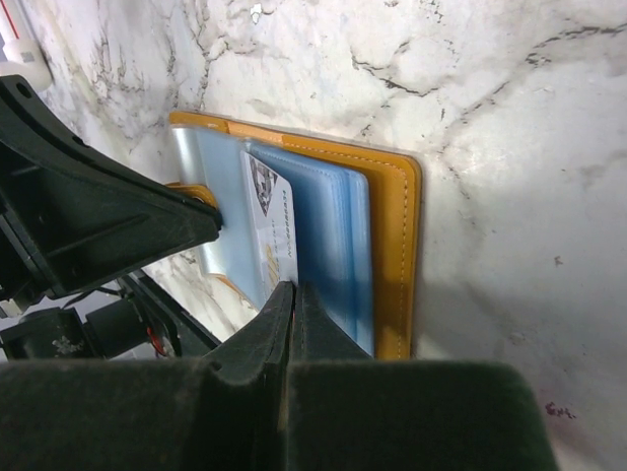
### Determine the distance from point x=116, y=25 to point x=203, y=50. I need it in centimeters. Answer in a sentence.
Measured point to point, point x=116, y=25 and point x=203, y=50 are 11.1 cm apart.

### From this vantage point, how far off is point x=116, y=25? I need it in centimeters. Answer in a sentence.
From the viewpoint of this photo, point x=116, y=25 is 24.6 cm away.

### Relative to point x=460, y=150, how far back does point x=176, y=14 sit? I need it in centimeters. Answer in a sentence.
Taking point x=460, y=150 as the reference, point x=176, y=14 is farther away by 8.4 cm.

### From this vantage point, how far off is point x=186, y=243? I need it in centimeters. Answer in a sentence.
By my estimate, point x=186, y=243 is 21.1 cm from the camera.

### Which one's nearer, point x=532, y=256 or point x=221, y=65? Answer in a sentence.
Comparing how far point x=532, y=256 and point x=221, y=65 are from the camera, the nearer is point x=532, y=256.

### Quick one: depth of point x=203, y=50? I need it in centimeters. Answer in a sentence.
The estimated depth of point x=203, y=50 from the camera is 17.7 cm.

### How far off is point x=221, y=65 from point x=186, y=243? I need it in centimeters. Answer in a sentence.
Going straight from point x=186, y=243 to point x=221, y=65 covers 9.1 cm.

### How far does point x=176, y=14 sit from point x=532, y=256? I need it in centimeters. Answer in a sentence.
The straight-line distance between point x=532, y=256 and point x=176, y=14 is 18.3 cm.

